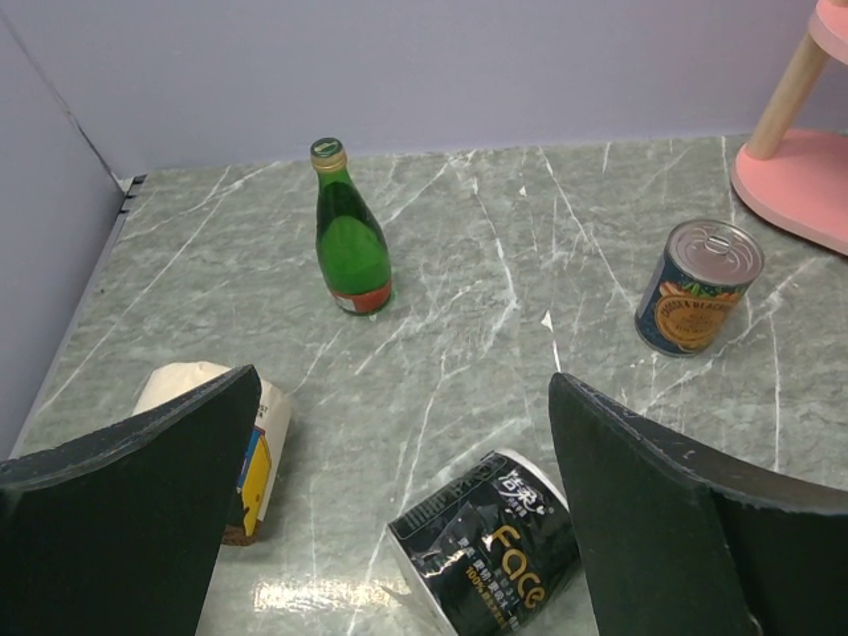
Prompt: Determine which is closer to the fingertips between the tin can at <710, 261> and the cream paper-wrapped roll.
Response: The cream paper-wrapped roll

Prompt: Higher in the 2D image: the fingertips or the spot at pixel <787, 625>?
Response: The fingertips

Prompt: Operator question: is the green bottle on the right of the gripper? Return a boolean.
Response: False

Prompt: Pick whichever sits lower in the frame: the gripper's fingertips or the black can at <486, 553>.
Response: The black can at <486, 553>

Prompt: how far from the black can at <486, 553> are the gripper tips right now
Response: 20.3 cm

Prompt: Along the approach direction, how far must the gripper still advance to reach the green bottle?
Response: 26.5 cm

